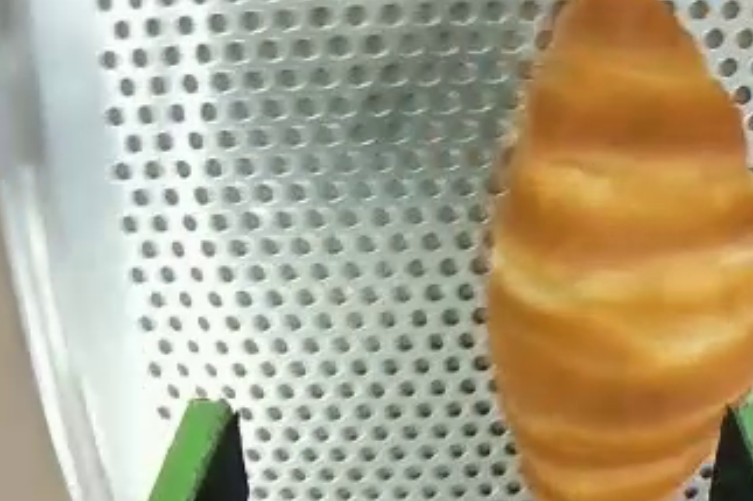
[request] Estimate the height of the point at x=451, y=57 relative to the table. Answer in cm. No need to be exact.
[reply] 0 cm
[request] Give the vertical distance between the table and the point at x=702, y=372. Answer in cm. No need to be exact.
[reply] 5 cm
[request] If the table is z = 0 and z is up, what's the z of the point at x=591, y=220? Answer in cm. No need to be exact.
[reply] 4 cm
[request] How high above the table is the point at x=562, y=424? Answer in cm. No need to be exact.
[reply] 4 cm
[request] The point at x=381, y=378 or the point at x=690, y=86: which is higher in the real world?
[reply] the point at x=690, y=86
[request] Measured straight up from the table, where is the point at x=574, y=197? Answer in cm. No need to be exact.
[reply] 4 cm
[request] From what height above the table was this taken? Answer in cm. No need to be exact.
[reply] 19 cm
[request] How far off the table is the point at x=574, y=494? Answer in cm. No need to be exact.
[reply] 4 cm
